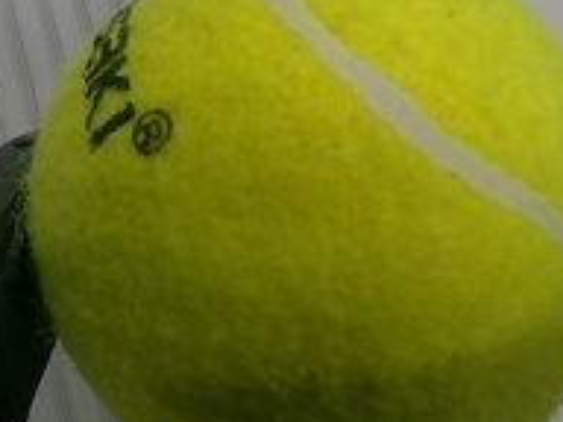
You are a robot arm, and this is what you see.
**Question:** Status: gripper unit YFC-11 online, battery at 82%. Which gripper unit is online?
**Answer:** The gripper unit online is YFC-11.

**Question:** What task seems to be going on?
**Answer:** A ball seems to be getting gripped or approached up close by the gripper.

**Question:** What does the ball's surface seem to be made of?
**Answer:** Fuzzy felt

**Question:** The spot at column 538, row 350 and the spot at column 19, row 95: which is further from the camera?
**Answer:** spot at column 19, row 95

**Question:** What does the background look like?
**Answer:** Pale grey with ridged lines

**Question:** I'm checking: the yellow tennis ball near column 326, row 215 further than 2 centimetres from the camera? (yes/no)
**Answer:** yes

